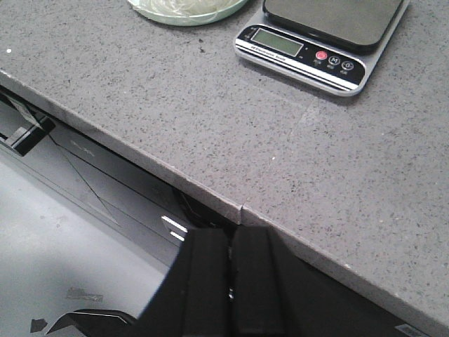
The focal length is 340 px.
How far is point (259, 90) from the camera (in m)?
0.373
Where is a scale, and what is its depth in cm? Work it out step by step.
Position in the image: (326, 43)
Edge pixels: (235, 48), (384, 48)
Apparent size = 384 − 235 = 149 px
True size ≈ 15.9 cm
Depth = focal length × true size ÷ apparent size = 340 × 15.9 ÷ 149 = 36.3 cm
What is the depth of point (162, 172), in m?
0.342
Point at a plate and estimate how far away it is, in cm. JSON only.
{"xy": [175, 20], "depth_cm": 41.2}
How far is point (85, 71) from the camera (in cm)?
39.3
